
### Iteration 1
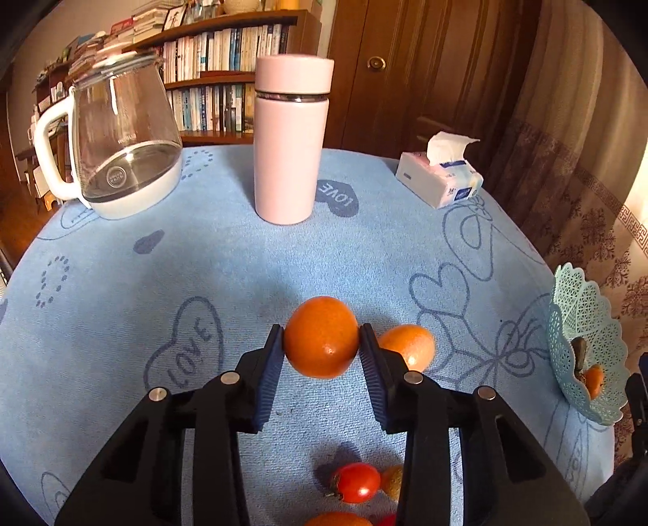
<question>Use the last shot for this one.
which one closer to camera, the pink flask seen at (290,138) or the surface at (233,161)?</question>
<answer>pink flask seen at (290,138)</answer>

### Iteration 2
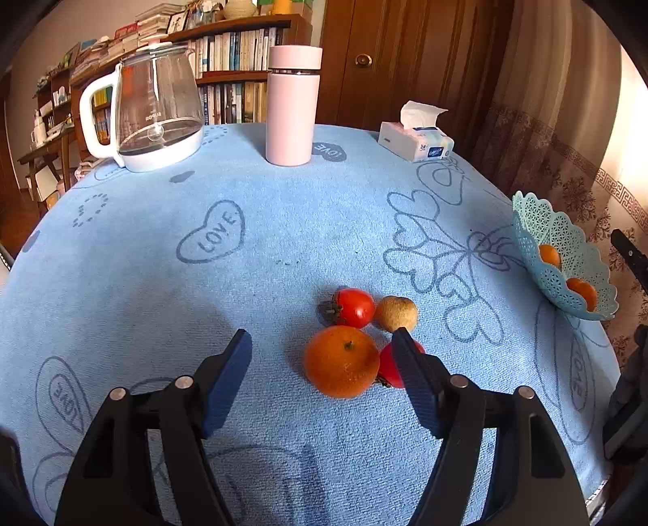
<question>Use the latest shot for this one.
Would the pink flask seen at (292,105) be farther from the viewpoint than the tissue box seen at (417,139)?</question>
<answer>no</answer>
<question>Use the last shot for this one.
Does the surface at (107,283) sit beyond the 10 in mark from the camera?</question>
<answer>no</answer>
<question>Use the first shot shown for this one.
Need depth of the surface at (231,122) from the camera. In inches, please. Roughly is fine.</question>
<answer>34</answer>
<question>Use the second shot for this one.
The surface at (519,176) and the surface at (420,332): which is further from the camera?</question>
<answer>surface at (519,176)</answer>
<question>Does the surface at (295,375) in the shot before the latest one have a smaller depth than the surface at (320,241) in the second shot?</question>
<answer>yes</answer>
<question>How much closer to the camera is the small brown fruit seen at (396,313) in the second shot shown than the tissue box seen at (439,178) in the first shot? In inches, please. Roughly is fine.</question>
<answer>6</answer>
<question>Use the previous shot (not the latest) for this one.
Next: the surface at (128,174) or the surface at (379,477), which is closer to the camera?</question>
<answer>surface at (379,477)</answer>
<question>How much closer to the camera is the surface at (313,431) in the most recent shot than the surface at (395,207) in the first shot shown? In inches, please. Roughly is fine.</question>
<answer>7</answer>
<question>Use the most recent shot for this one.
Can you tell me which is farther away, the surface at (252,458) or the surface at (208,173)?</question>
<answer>surface at (208,173)</answer>
